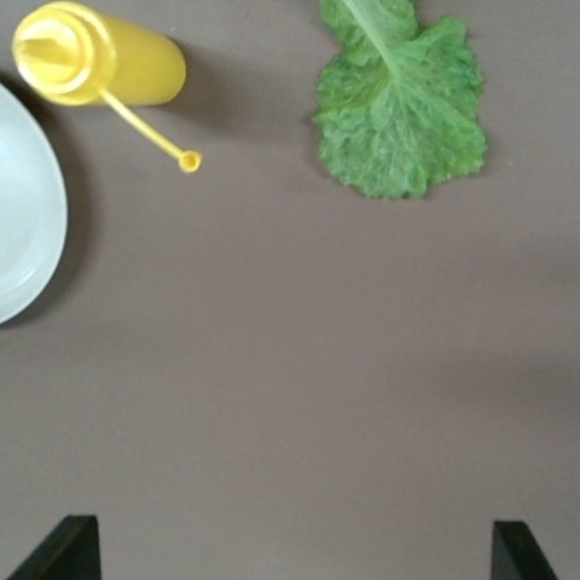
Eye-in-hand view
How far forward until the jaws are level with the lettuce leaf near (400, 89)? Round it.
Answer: Around 0.28m.
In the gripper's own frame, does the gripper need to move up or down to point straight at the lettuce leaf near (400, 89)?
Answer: Up.
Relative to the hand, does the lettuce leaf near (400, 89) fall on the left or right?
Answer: Right.
